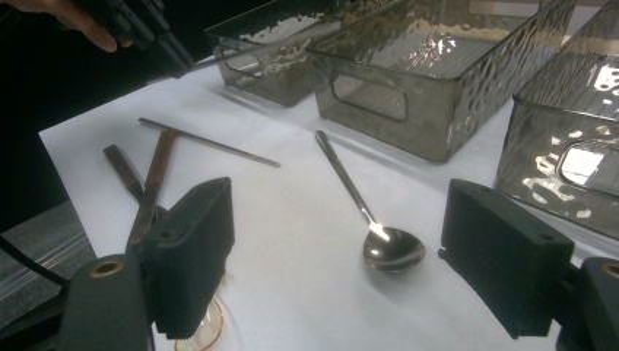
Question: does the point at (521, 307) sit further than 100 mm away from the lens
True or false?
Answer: false

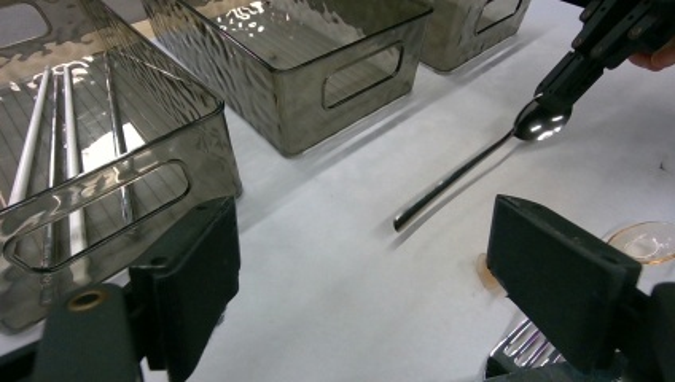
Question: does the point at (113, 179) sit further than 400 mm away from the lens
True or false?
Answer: false

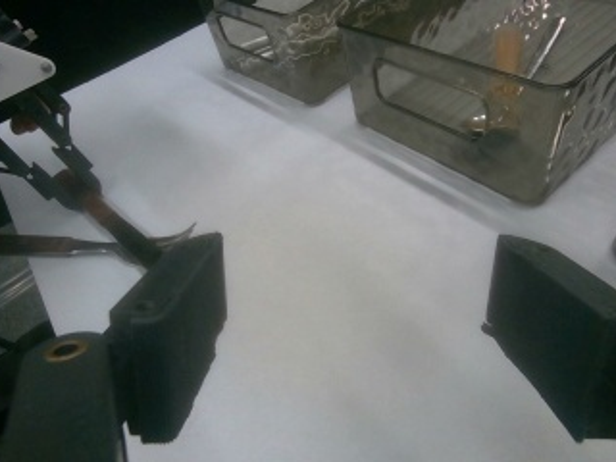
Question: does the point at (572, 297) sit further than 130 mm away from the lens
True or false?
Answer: false

